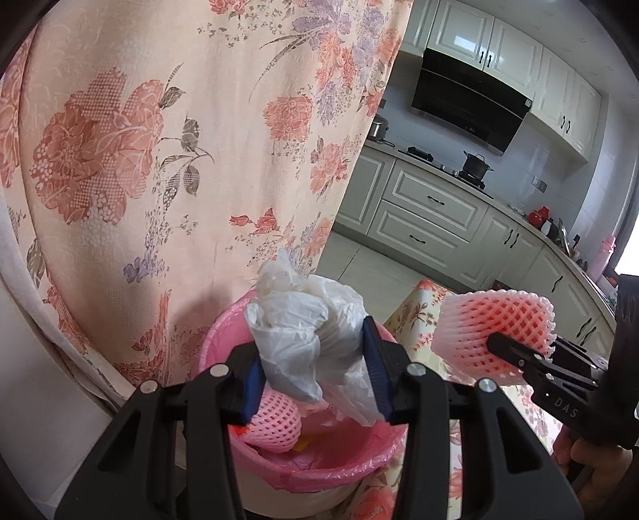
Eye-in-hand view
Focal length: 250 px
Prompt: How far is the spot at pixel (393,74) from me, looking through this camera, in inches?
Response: Looking through the camera, the spot at pixel (393,74) is about 65.1 inches away.

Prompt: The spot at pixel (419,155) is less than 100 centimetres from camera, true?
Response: no

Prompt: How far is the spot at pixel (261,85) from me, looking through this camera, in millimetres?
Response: Looking through the camera, the spot at pixel (261,85) is about 212 millimetres away.

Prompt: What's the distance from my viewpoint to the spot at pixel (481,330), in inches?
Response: In camera coordinates, the spot at pixel (481,330) has a depth of 7.0 inches.

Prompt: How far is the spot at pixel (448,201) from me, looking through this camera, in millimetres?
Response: Relative to the camera, the spot at pixel (448,201) sits at a depth of 1522 millimetres.

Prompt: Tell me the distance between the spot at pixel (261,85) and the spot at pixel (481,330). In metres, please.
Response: In the real scene, the spot at pixel (261,85) and the spot at pixel (481,330) are separated by 0.328 metres, point to point.

